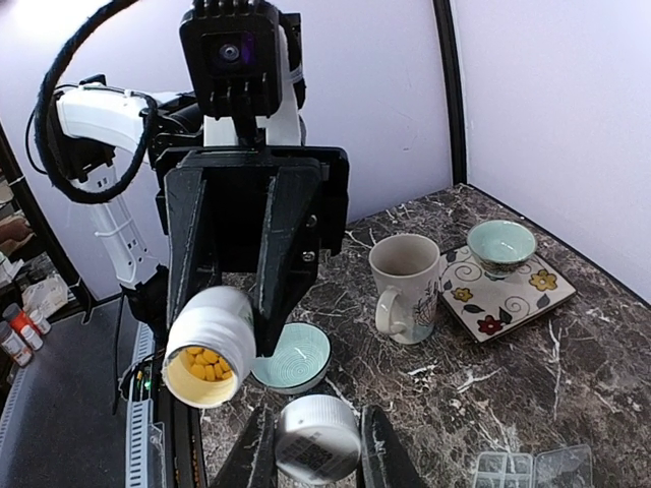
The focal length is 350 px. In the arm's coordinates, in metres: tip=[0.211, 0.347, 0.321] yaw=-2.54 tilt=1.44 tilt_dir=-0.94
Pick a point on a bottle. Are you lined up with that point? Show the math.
Bottle: pixel (210, 346)
Going straight down, the gripper lands at: (317, 421)
Gap right in the picture: about -0.024 m
Gap up in the picture: about 0.009 m
Picture right, in the arm's axes = (cos(yaw), sin(yaw)) = (cos(-2.54), sin(-2.54)) = (-0.824, -0.566)
Picture up, in the arm's axes = (-sin(yaw), cos(yaw)) = (0.566, -0.824)
Move = gap right * picture right + gap up * picture up = -0.024 * (-0.824, -0.566) + 0.009 * (0.566, -0.824) = (0.025, 0.006) m
Goal = tip + move = (0.211, 0.347) + (0.025, 0.006) = (0.236, 0.353) m
Length of the move = sqrt(0.025^2 + 0.006^2) = 0.026 m
Lined up (within 0.02 m)? 0.026 >= 0.02, so no
